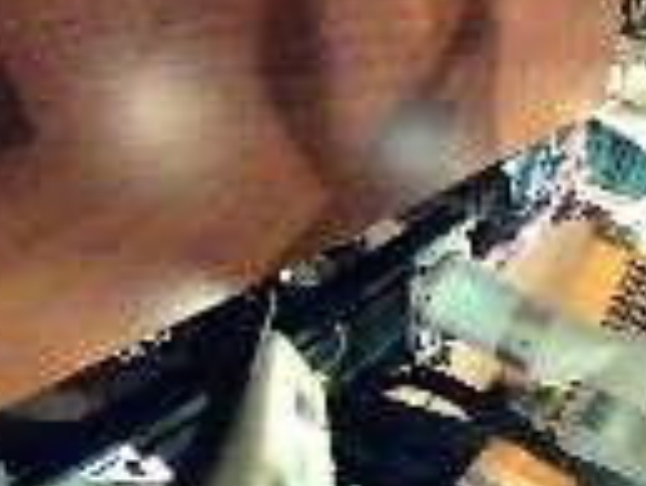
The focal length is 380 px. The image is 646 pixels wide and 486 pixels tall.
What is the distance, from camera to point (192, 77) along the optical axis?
0.506 feet

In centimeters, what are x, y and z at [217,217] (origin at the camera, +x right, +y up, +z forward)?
(-5.4, 1.2, 19.4)

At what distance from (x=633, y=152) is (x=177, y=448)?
1.312 meters

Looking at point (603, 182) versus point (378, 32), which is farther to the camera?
point (603, 182)

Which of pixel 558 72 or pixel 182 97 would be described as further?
pixel 558 72

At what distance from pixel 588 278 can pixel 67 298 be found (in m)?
6.235

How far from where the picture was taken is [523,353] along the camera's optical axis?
39.3cm

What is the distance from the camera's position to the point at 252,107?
0.179 meters

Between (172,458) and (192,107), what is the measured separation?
0.297m

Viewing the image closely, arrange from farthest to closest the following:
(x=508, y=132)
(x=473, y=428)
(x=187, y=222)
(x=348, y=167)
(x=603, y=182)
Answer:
(x=603, y=182) > (x=473, y=428) > (x=508, y=132) > (x=348, y=167) > (x=187, y=222)

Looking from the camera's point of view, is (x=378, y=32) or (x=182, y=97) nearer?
(x=182, y=97)

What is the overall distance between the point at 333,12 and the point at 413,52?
0.075 meters

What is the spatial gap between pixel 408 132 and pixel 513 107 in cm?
18.1

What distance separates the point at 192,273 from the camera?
19.8 cm

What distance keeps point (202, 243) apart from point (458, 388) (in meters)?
0.288

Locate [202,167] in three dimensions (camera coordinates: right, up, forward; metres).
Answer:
(-0.058, 0.034, 0.177)

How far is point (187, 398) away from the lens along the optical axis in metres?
0.307

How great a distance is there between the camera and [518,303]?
41.6cm

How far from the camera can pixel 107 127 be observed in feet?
0.465

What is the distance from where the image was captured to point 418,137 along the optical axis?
27.1 centimetres

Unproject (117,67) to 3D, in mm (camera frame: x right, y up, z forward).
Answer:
(-84, 65, 133)

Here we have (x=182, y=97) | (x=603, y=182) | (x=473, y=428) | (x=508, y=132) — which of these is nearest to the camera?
(x=182, y=97)

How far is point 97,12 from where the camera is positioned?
118mm
